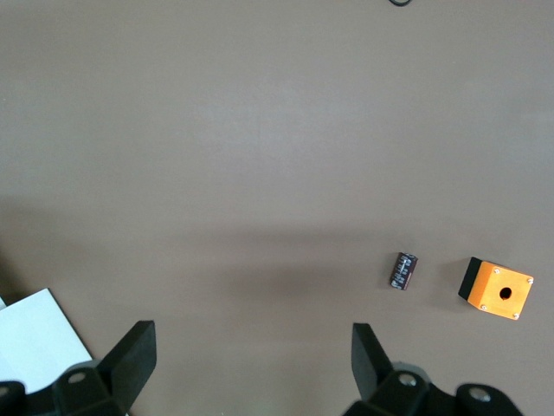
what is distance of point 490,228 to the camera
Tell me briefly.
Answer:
Looking through the camera, point 490,228 is about 60.1 centimetres away.
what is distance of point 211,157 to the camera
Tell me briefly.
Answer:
Looking through the camera, point 211,157 is about 58.1 centimetres away.
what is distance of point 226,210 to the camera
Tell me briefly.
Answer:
Looking through the camera, point 226,210 is about 59.2 centimetres away.
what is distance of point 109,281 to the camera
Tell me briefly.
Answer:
Looking through the camera, point 109,281 is about 60.6 centimetres away.
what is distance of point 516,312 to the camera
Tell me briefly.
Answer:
Looking through the camera, point 516,312 is about 56.1 centimetres away.
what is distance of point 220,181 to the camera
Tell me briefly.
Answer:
Looking through the camera, point 220,181 is about 58.6 centimetres away.
